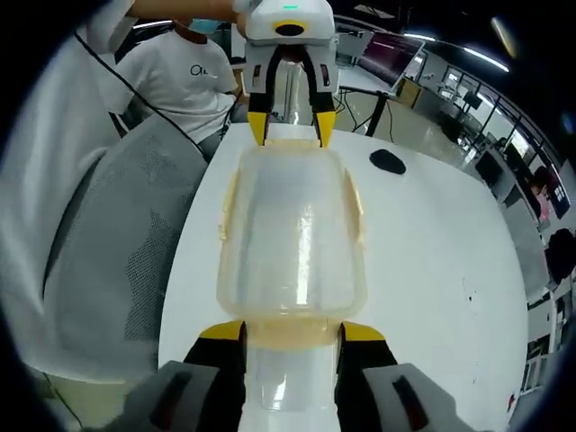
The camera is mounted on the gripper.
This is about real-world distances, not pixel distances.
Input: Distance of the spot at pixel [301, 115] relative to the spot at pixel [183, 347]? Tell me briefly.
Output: Looks like 2.470 m.
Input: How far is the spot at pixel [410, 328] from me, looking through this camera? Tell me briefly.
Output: It's 0.232 m away.
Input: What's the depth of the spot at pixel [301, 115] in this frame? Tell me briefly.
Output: Its depth is about 2.058 m.
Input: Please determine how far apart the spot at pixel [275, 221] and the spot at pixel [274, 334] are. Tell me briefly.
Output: Roughly 0.122 m in a straight line.
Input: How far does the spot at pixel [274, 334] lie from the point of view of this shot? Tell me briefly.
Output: 0.110 m, roughly.
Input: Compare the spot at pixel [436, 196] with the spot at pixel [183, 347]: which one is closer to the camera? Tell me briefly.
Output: The spot at pixel [183, 347] is closer to the camera.
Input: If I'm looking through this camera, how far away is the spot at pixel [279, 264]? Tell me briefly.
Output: The camera is 0.185 m from the spot at pixel [279, 264].
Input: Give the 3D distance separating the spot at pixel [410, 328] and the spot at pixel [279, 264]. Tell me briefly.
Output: Just about 0.247 m.
